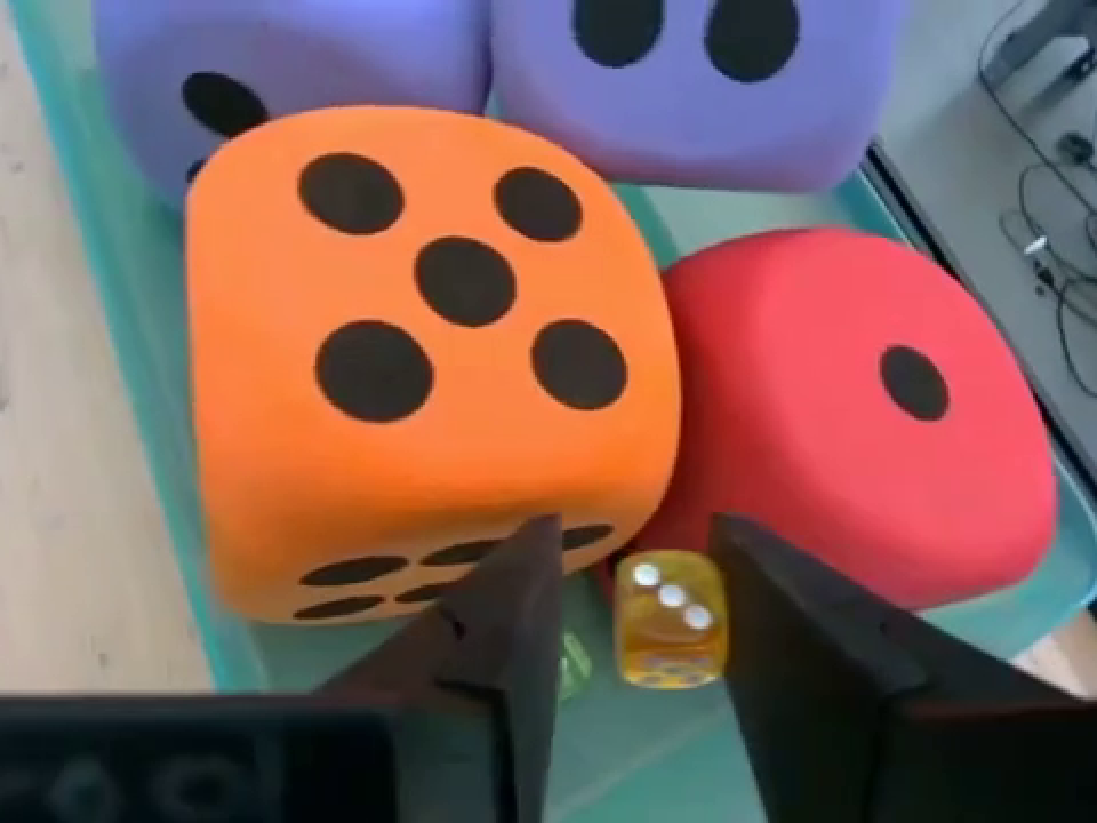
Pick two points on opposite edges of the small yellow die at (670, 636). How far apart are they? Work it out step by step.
Actual size ≈ 2.0 cm
Edge pixels: (670, 549), (670, 689)
Size in the image = 689 - 549 = 140 px
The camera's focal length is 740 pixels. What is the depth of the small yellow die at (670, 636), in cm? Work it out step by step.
Depth = focal length × actual size / size in the image = 740 × 2.0 / 140 = 10.6 cm
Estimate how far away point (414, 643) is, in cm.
6.7
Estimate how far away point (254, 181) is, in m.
0.11
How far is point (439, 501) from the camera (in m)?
0.10
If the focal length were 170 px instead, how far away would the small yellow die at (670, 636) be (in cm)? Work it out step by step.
Depth = focal length × actual size / size in the image = 170 × 2.0 / 140 = 2.4 cm
